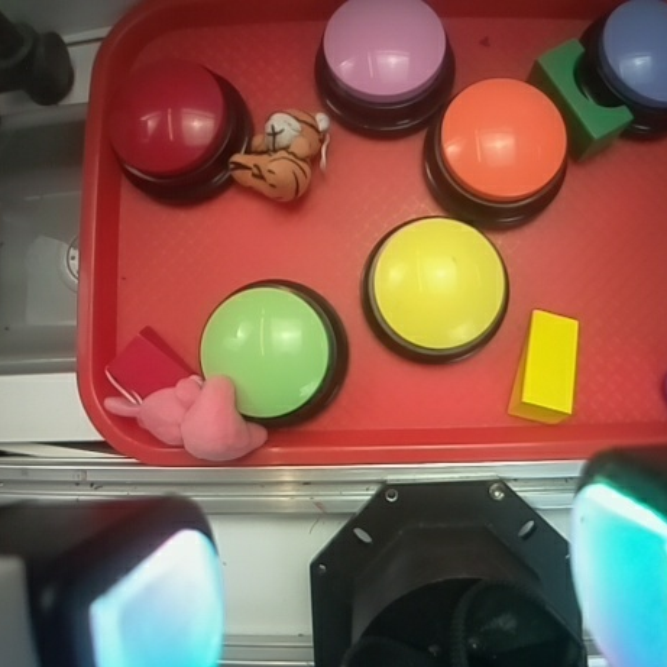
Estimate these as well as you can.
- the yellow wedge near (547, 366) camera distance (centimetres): 28
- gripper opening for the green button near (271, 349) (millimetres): 71
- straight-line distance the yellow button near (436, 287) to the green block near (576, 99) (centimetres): 14
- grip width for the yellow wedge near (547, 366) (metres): 0.03
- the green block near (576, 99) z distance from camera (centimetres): 27
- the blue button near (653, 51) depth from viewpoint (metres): 0.26
